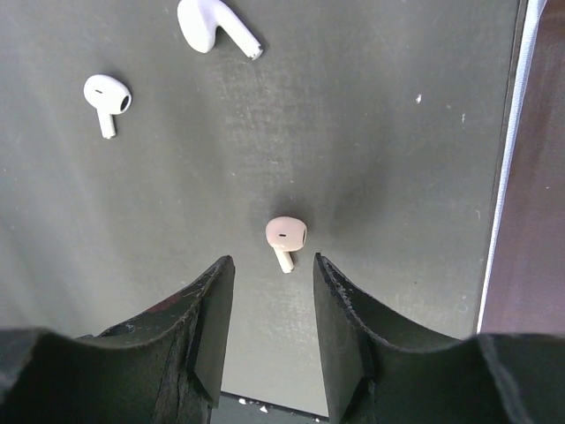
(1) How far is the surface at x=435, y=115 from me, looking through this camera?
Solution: Roughly 11.7 centimeters from the viewpoint.
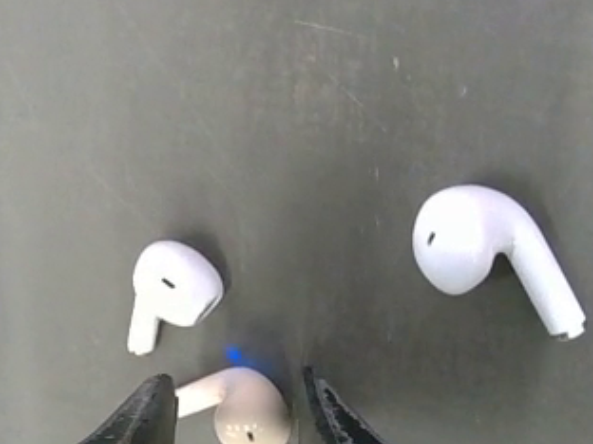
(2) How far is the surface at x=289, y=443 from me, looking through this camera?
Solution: Roughly 15.5 centimeters from the viewpoint.
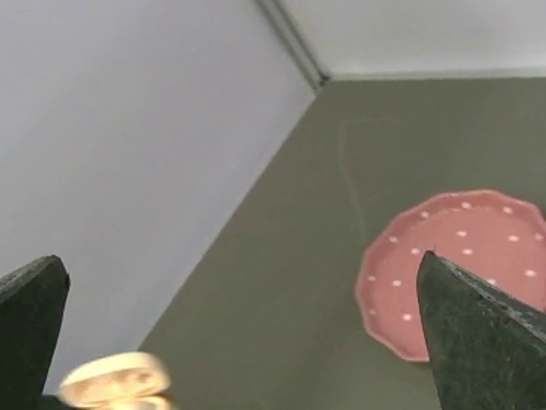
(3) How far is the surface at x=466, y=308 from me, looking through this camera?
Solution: Roughly 11.8 centimeters from the viewpoint.
